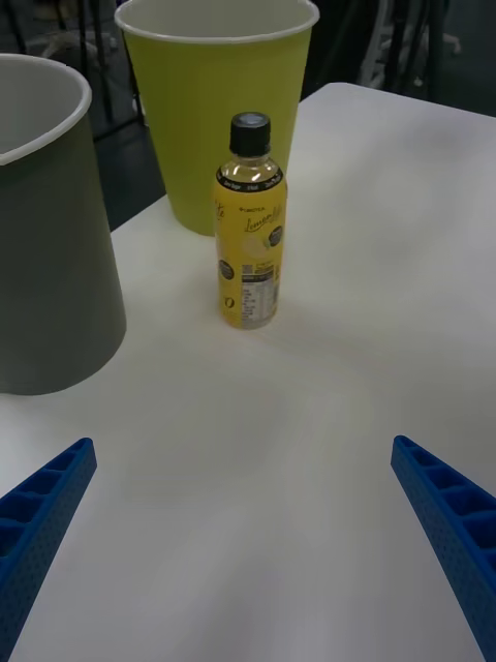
- Taking the gray bin at pixel column 48, row 229 as the fixed target, in which direction, right or left, must the bottle at pixel column 249, row 222 travel within the frame?
a: right
b: left
- b
- Pick farther or closer: relative to the camera, which way must the gray bin at pixel column 48, row 229 move to reach the green bin at pixel column 215, row 98?
a: closer
b: farther
- b
- Is the 94 mm opening of the gripper too small for the bottle at pixel column 249, row 222?
a: Yes
b: No
- b
- Could you check if the green bin at pixel column 215, row 98 is to the left or right of the gray bin at pixel column 48, row 229 in this image?
a: left
b: right
- b
